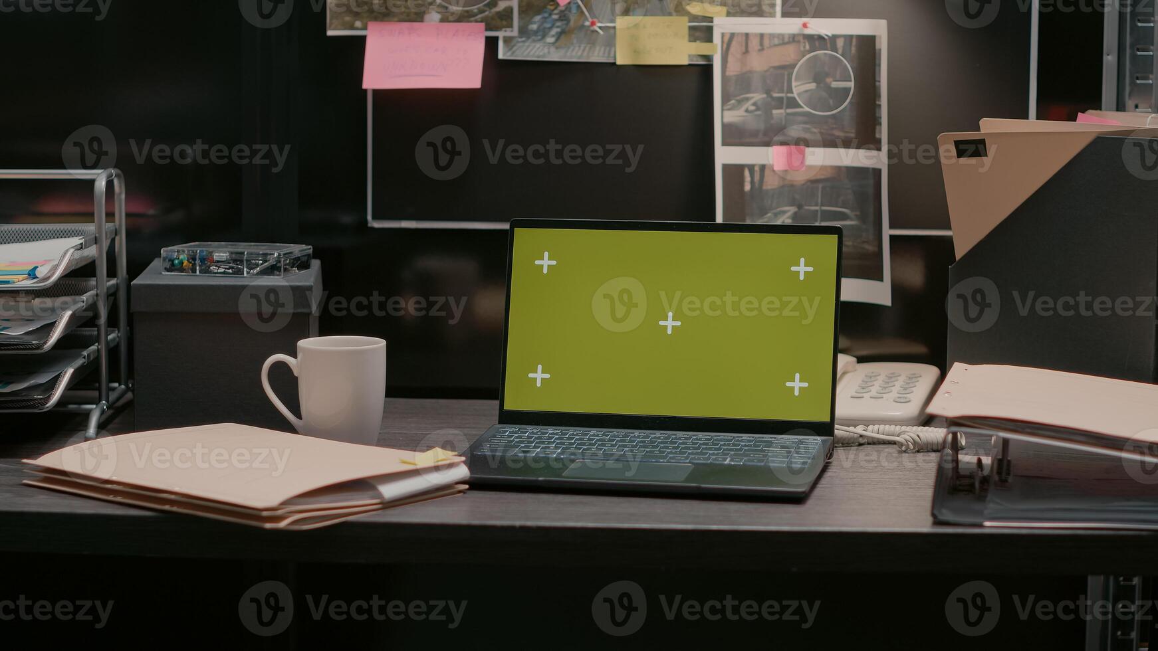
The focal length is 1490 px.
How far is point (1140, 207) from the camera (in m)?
1.473
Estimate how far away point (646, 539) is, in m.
1.242
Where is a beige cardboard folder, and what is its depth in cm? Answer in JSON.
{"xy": [248, 475], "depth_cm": 129.1}
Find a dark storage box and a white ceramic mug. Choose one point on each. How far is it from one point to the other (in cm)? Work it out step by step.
Dark storage box: at (217, 345), depth ≈ 154.0 cm
White ceramic mug: at (336, 387), depth ≈ 144.4 cm
Gap in the image plane ≈ 14.5 cm
Depth gap = 154.0 − 144.4 = 9.6 cm
Total distance = √(gap in the image plane² + depth gap²) = √(14.5² + 9.6²) = 17.4 cm
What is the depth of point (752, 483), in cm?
131.8
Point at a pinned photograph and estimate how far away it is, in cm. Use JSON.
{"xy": [806, 135], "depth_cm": 176.0}
